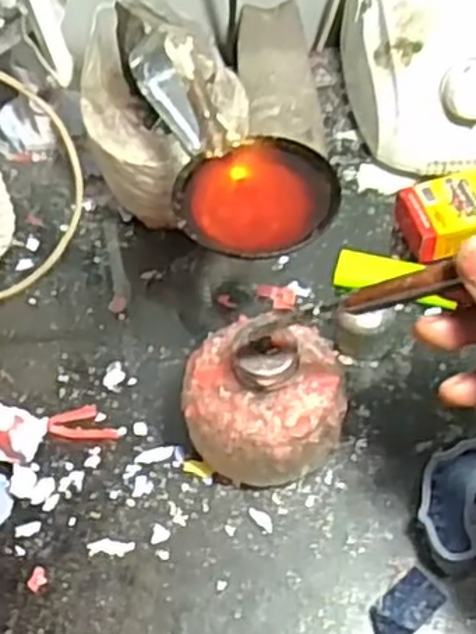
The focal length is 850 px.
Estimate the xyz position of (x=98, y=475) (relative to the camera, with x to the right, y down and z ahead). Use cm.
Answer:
(-6.8, 7.8, 41.3)

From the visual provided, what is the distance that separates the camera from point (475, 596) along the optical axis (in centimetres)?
36.8

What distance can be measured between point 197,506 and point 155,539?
1.00 inches

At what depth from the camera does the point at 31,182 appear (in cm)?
52.8

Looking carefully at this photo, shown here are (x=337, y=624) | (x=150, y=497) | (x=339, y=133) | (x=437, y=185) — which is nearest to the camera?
(x=337, y=624)

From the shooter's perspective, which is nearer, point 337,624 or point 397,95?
point 337,624

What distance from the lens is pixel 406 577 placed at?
1.227 feet

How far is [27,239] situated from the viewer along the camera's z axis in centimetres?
49.8

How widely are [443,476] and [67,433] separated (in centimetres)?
18.6

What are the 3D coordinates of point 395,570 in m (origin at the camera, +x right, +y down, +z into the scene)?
(0.072, 0.115, 0.377)

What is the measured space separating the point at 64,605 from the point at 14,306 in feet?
0.56

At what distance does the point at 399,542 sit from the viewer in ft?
1.26

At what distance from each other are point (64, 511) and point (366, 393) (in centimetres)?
16.0

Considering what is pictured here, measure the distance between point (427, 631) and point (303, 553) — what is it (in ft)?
0.21

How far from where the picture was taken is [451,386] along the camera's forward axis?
311mm

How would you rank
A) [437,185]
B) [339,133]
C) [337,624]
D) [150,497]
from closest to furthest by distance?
[337,624] < [150,497] < [437,185] < [339,133]

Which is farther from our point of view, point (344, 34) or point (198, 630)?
point (344, 34)

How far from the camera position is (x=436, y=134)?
48.6 centimetres

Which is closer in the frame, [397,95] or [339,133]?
[397,95]

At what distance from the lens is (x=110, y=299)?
0.47 metres

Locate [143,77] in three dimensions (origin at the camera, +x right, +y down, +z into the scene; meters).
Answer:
(-0.047, -0.120, 0.442)

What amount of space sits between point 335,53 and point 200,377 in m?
0.29

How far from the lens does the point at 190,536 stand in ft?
1.29
